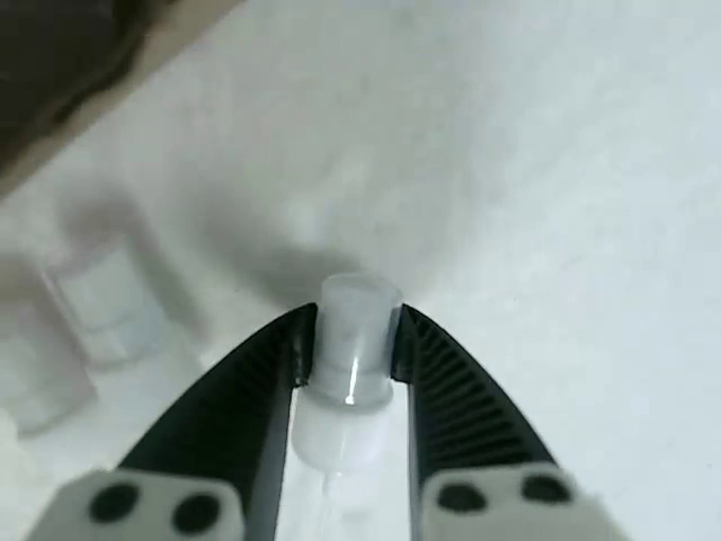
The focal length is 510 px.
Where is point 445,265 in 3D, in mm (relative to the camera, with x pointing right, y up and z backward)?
(20, 2, -134)

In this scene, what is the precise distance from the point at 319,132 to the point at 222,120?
0.071ft

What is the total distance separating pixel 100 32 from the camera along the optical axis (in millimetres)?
106

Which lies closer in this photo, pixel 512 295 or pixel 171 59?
pixel 171 59

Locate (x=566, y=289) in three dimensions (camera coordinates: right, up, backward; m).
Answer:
(0.054, -0.005, -0.139)

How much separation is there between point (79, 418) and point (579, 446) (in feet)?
0.473

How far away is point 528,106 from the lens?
0.392 ft

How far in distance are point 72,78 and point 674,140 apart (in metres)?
0.142

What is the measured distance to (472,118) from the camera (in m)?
0.119

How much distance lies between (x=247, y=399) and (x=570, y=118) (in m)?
0.098

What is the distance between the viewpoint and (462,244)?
133mm

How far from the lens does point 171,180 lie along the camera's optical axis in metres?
0.116

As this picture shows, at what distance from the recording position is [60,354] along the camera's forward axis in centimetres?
12.7

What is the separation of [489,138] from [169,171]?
0.246 ft

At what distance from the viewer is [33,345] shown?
12.3cm

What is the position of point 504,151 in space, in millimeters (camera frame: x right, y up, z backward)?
(33, 29, -124)

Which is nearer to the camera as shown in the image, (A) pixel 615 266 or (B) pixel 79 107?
(B) pixel 79 107

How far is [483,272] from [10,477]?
0.481 feet

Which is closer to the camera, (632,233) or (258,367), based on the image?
(258,367)

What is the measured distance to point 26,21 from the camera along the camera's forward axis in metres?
0.103

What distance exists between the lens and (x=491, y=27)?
0.111 metres
